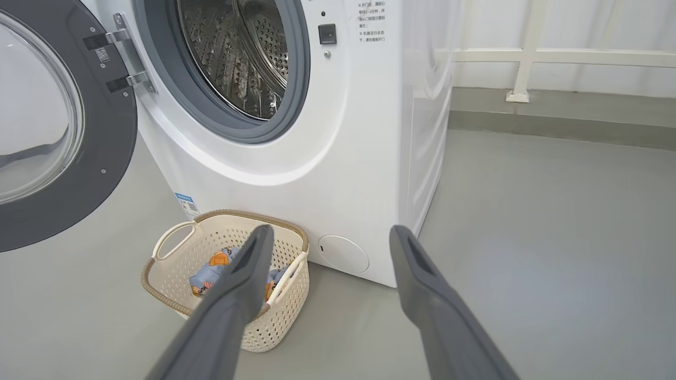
> Depth-wise, pixel x=1, y=15 or the white railing @ x=537, y=55: which comes first?
pixel x=1, y=15
> In this picture, how far from the camera is pixel x=2, y=92, in inches?
14.9 inches
> Pixel x=579, y=339 is it farther from camera than pixel x=55, y=36?
yes
> camera to pixel x=90, y=14 distance pls
Report lengths in inches.
16.6 inches
> Please estimate how far the white railing @ x=537, y=55 lies from pixel x=55, y=36. Report lengths in inches.
47.3 inches
> What is the Euclidean distance between pixel x=516, y=341 and pixel x=1, y=15, in inches?
34.5 inches
